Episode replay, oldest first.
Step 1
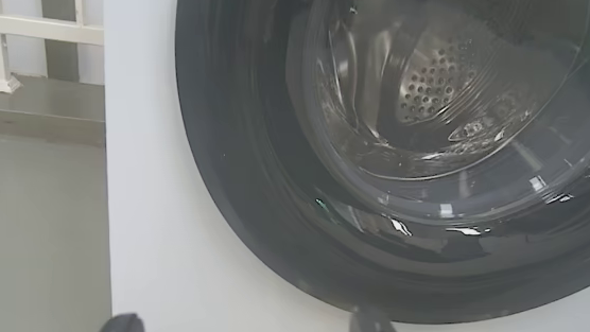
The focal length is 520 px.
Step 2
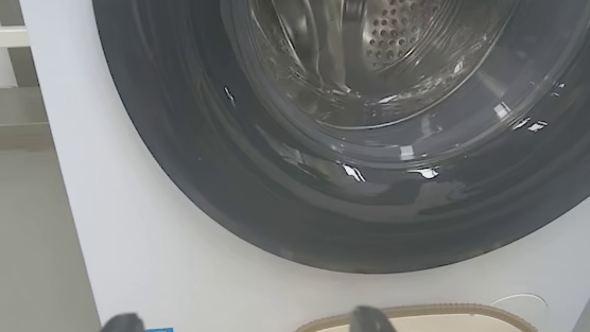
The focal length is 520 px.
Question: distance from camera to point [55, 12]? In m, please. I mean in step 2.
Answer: 0.366

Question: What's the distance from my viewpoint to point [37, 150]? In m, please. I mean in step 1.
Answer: 1.068

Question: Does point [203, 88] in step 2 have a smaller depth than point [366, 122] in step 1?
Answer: Yes

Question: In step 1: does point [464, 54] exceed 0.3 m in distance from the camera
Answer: Yes

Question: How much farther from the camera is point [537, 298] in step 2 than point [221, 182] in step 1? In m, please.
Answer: 0.197

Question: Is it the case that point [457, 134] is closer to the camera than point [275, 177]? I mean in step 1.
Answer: No

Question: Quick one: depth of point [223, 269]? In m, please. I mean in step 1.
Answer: 0.481

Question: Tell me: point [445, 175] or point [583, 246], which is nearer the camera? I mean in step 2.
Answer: point [445, 175]

